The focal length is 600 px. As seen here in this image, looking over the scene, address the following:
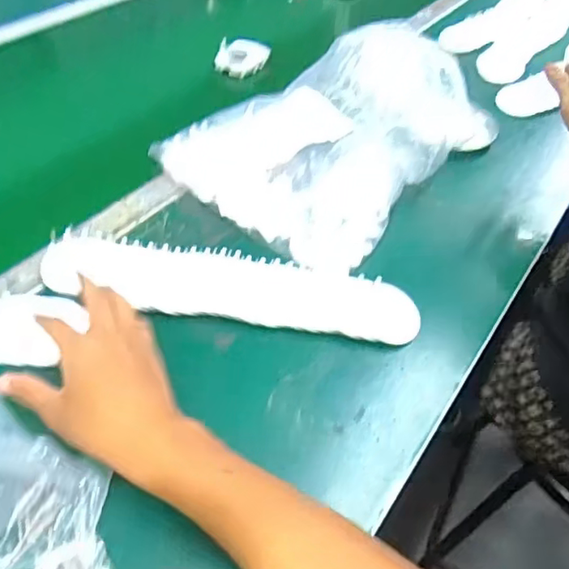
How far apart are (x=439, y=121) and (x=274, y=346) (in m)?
0.320

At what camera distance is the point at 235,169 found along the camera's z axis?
642 mm

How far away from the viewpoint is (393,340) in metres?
0.528

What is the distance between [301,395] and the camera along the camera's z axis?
18.93 inches

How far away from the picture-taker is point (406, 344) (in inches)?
20.87

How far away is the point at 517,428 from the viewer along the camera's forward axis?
75.0 cm

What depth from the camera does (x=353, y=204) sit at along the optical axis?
0.624m

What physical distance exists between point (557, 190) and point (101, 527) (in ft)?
1.999

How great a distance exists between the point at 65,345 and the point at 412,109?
434 millimetres

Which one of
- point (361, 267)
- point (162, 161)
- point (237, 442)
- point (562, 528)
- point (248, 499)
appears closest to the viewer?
point (248, 499)

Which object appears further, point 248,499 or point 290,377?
point 290,377

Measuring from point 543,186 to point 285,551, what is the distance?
0.554 metres

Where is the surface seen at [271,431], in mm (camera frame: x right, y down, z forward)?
(-10, 112, 458)

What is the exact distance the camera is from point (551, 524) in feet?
3.663

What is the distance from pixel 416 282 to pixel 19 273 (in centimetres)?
37.0

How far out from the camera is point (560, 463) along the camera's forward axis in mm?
724

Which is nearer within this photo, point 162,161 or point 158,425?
point 158,425

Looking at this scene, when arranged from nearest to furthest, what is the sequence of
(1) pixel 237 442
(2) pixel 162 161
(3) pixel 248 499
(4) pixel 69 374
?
1. (3) pixel 248 499
2. (4) pixel 69 374
3. (1) pixel 237 442
4. (2) pixel 162 161

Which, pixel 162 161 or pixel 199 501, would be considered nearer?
pixel 199 501

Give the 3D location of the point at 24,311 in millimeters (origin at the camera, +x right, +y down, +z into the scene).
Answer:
(-205, 21, 474)

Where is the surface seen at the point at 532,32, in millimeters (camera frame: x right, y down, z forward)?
(415, -423, 1005)

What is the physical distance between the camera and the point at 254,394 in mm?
477

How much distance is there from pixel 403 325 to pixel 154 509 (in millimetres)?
265
